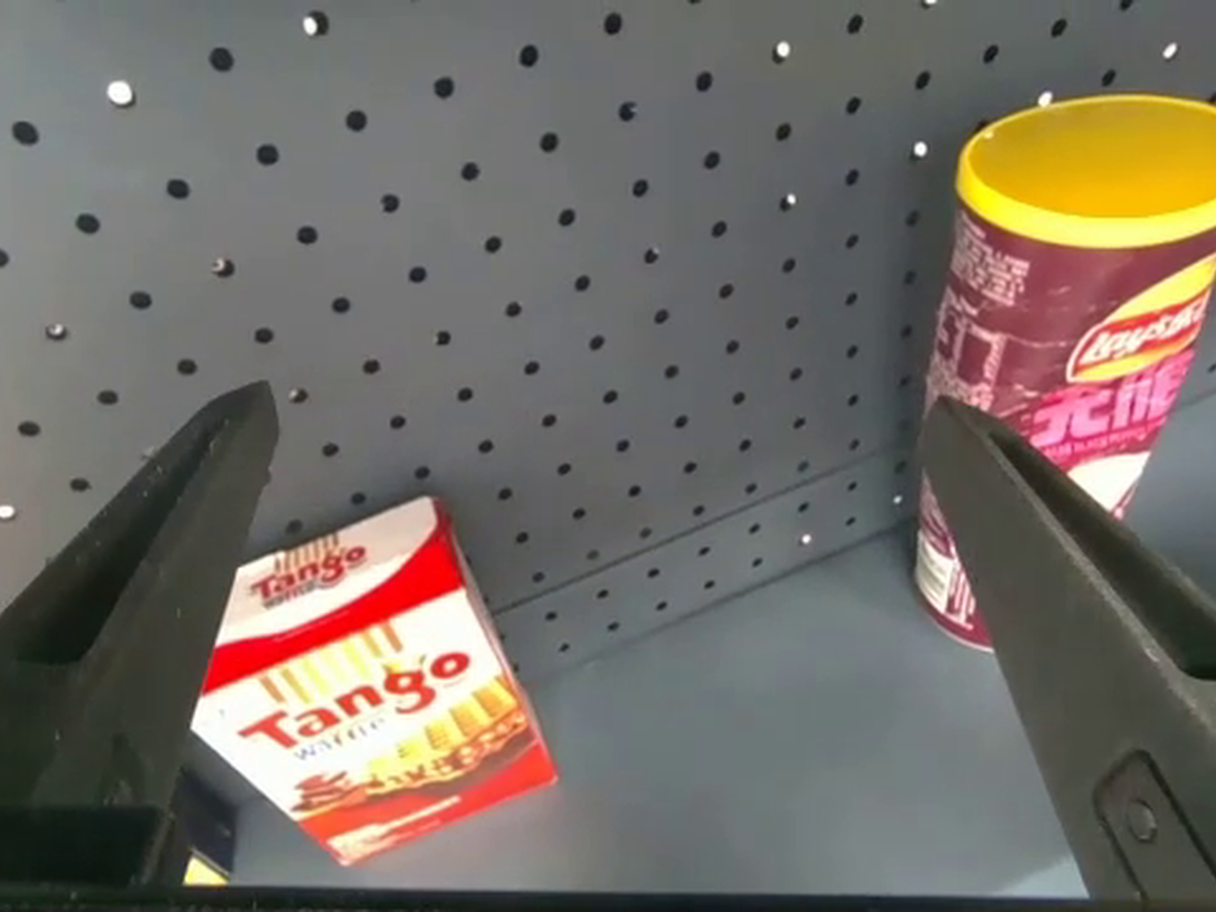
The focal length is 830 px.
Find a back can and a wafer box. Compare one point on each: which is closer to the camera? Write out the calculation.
Back can: pixel (1093, 330), depth ~ 23.9 cm
Wafer box: pixel (366, 697), depth ~ 28.2 cm
Compare the depths: 23.9 < 28.2
Closer: back can
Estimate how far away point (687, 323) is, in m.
0.30
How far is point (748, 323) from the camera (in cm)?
31.0
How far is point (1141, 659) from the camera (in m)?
0.08
